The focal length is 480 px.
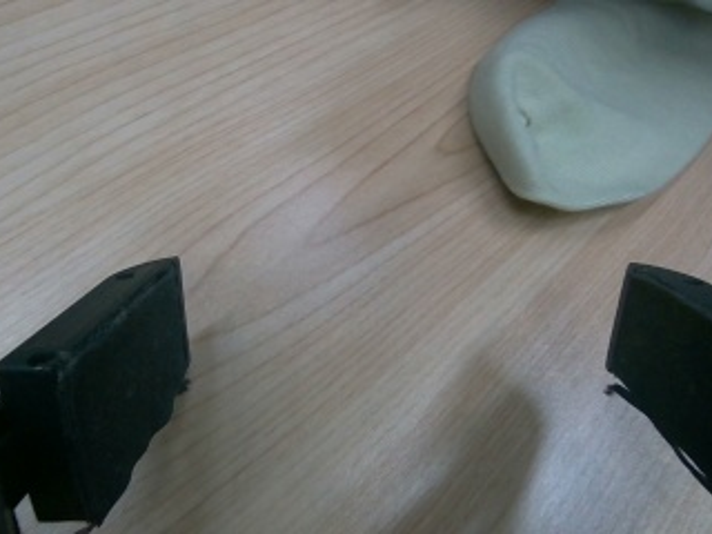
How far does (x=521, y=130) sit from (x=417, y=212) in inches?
1.43

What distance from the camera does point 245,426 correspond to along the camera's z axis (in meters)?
0.096

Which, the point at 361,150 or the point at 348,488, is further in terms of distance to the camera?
the point at 361,150

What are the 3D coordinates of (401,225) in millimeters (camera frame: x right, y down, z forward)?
(12, -11, 126)

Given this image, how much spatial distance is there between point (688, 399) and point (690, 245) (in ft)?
0.277

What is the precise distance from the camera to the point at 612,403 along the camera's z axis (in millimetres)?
112

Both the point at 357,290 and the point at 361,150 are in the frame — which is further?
the point at 361,150

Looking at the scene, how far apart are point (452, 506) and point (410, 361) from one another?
30 mm

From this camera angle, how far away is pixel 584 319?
0.399 feet

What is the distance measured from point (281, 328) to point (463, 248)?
2.03 inches

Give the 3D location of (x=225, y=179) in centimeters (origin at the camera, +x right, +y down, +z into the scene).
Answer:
(-3.3, -2.3, 12.4)

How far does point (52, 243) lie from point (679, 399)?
0.126m

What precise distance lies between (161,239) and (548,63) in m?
0.124

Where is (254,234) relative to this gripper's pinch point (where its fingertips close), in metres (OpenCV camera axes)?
(-0.034, -0.015, 0.004)

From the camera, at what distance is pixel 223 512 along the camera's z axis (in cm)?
8.9

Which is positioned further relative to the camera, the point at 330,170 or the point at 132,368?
the point at 330,170

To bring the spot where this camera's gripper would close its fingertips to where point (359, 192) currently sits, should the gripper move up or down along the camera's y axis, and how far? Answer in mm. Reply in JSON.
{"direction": "up", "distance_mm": 27}

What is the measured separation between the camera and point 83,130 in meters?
0.123

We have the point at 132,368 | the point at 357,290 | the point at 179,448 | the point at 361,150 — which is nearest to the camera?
the point at 132,368

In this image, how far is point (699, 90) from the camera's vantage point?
173 mm

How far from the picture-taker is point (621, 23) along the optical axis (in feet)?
0.599

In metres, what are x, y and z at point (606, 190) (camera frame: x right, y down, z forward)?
(0.071, -0.022, 0.137)

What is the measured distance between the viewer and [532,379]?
112 mm

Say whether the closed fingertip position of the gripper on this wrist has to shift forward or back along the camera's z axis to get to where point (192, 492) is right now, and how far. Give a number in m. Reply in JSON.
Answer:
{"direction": "back", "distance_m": 0.024}

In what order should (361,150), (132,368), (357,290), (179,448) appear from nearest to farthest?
(132,368)
(179,448)
(357,290)
(361,150)

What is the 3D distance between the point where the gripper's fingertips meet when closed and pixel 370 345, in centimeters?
1.3

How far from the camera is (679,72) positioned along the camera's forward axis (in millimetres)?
176
